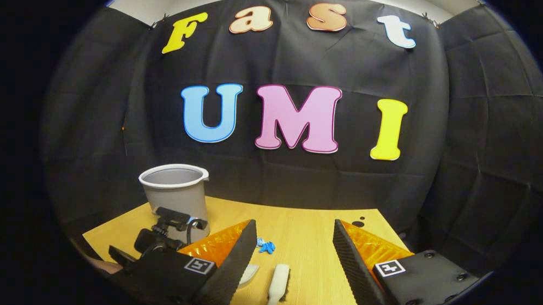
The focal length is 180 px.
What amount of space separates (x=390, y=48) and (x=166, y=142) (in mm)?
1237

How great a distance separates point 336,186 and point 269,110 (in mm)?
456

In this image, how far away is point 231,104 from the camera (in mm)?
706

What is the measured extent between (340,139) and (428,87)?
1.877ft

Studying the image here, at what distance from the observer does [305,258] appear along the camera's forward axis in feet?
1.34

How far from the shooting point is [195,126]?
2.464ft

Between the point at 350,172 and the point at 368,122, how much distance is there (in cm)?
24.7

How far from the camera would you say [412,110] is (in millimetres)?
567

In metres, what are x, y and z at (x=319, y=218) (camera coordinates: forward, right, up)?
(0.643, 0.186, -0.309)

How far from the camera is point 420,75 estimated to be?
52.1 centimetres

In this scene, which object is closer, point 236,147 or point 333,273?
point 333,273

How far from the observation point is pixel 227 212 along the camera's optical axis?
68.5cm

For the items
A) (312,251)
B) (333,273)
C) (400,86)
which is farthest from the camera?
(400,86)

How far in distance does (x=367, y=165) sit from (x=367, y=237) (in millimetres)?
648

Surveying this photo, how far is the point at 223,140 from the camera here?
0.74 metres

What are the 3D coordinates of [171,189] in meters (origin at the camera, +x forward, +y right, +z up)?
(0.399, -0.269, -0.111)

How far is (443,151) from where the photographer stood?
21.80 inches

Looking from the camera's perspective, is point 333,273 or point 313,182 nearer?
point 333,273

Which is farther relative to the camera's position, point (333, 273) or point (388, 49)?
point (388, 49)

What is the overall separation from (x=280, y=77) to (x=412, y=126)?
0.64 metres

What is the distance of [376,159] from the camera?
0.64m

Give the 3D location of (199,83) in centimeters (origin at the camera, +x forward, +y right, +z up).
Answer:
(71.0, -35.0, 35.8)

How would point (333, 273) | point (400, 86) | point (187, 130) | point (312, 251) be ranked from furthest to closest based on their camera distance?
point (187, 130) → point (400, 86) → point (312, 251) → point (333, 273)
